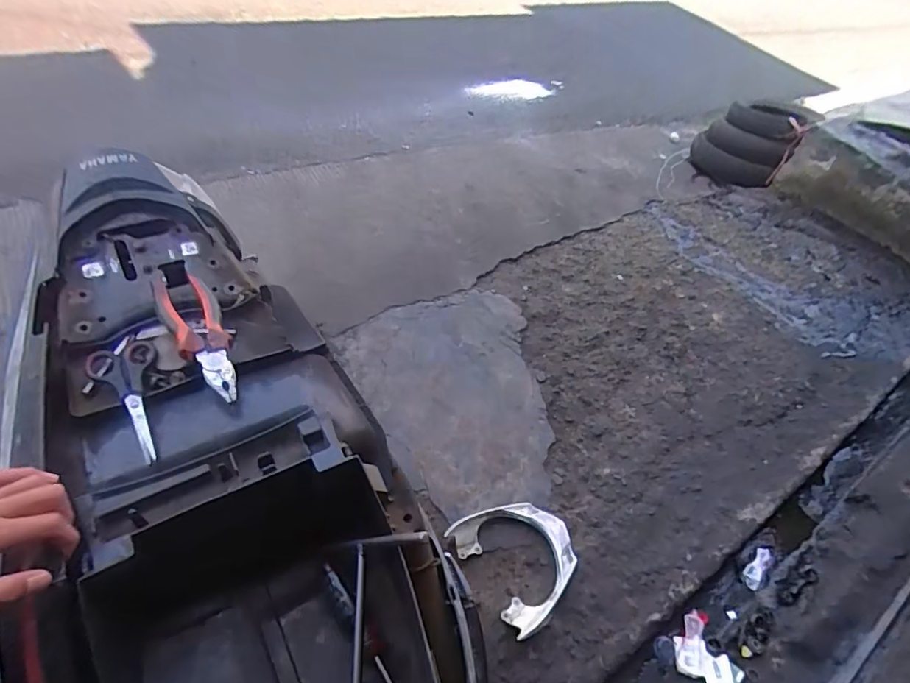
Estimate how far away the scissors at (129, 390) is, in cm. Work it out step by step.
Opposite edges: (146, 341), (147, 463)
True size parallel to the image plane ≈ 11.9 cm
Size in the image = √((147 - 146)² + (463 - 341)²) = 122 px
Focal length ≈ 500 px
Distance from the camera = focal length · true size / size in the image = 500 · 11.9 / 122 = 48.8 cm
